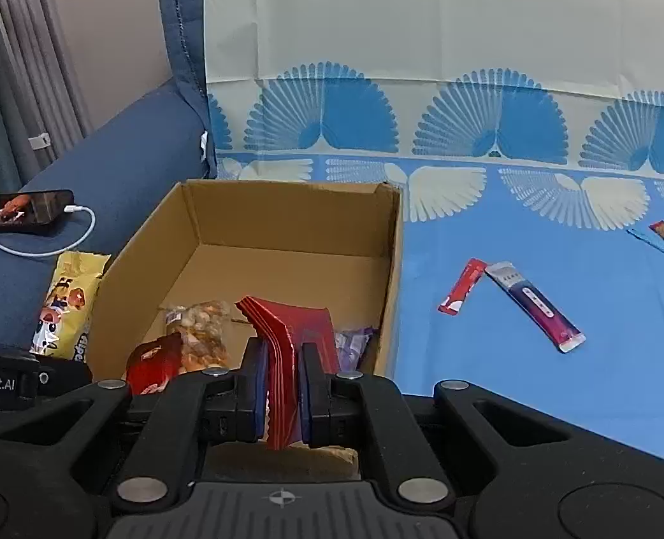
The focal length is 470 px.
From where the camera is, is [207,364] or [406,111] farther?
[406,111]

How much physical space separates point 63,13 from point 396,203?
1.001 m

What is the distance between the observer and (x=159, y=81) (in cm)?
101.2

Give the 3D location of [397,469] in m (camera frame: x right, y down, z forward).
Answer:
(0.010, 0.029, 0.064)

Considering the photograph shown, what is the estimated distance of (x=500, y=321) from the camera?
52.8 cm

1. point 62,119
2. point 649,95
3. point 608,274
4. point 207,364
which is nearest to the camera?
point 207,364

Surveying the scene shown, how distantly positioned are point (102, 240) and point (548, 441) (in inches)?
21.55

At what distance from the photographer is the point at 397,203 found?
518 mm

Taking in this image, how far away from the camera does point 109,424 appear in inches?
2.96

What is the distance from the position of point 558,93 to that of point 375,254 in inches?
16.91

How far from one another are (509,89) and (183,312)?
60.0 cm

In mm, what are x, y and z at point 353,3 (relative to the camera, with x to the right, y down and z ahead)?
(44, -423, 679)

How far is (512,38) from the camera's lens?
0.659 metres

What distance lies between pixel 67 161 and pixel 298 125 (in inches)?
15.30

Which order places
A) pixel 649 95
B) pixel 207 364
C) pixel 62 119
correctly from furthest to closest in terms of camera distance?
pixel 62 119, pixel 649 95, pixel 207 364

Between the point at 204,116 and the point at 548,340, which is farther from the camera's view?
the point at 204,116

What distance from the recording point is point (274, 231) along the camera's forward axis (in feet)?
1.977

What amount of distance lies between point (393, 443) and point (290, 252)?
54.7 cm

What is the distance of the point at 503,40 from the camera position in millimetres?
663

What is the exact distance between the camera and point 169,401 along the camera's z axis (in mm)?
83

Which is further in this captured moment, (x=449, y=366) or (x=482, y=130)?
(x=482, y=130)

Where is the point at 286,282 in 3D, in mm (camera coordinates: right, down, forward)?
(-54, 16, 571)

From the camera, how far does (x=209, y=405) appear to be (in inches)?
3.65
